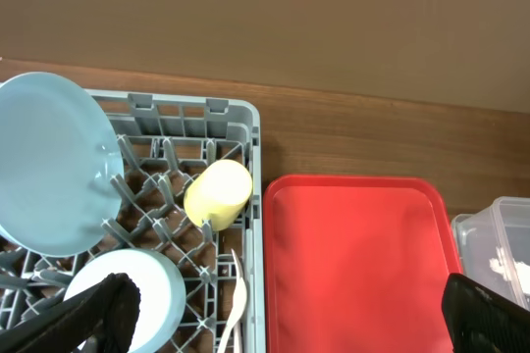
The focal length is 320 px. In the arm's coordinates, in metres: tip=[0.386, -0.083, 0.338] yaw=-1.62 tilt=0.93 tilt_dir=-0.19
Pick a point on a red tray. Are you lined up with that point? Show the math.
Red tray: pixel (361, 256)
Going straight down, the gripper lands at: (239, 321)
Gap right in the picture ≈ 0.175 m
Gap up in the picture ≈ 0.094 m
Picture right, in the arm's axes = (cos(yaw), sin(yaw)) = (cos(-1.62), sin(-1.62)) = (-0.049, -0.999)
Picture up, in the arm's axes = (-sin(yaw), cos(yaw)) = (0.999, -0.049)
Move = gap right * picture right + gap up * picture up = 0.175 * (-0.049, -0.999) + 0.094 * (0.999, -0.049) = (0.085, -0.179) m
Goal = tip + move = (0.386, -0.083) + (0.085, -0.179) = (0.471, -0.262) m
Distance to move = sqrt(0.085^2 + (-0.179)^2) = 0.198 m
Lined up (within 0.02 m)? 0.198 >= 0.02, so no
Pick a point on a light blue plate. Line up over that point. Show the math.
Light blue plate: pixel (49, 160)
Going straight down, the gripper lands at: (239, 321)
Gap right in the picture ≈ -0.212 m
Gap up in the picture ≈ 0.147 m
Picture right, in the arm's axes = (cos(yaw), sin(yaw)) = (cos(-1.62), sin(-1.62)) = (-0.049, -0.999)
Picture up, in the arm's axes = (-sin(yaw), cos(yaw)) = (0.999, -0.049)
Move = gap right * picture right + gap up * picture up = -0.212 * (-0.049, -0.999) + 0.147 * (0.999, -0.049) = (0.157, 0.205) m
Goal = tip + move = (0.386, -0.083) + (0.157, 0.205) = (0.543, 0.122) m
Distance to move = sqrt(0.157^2 + 0.205^2) = 0.258 m
Already lined up (within 0.02 m)? 0.258 >= 0.02, so no
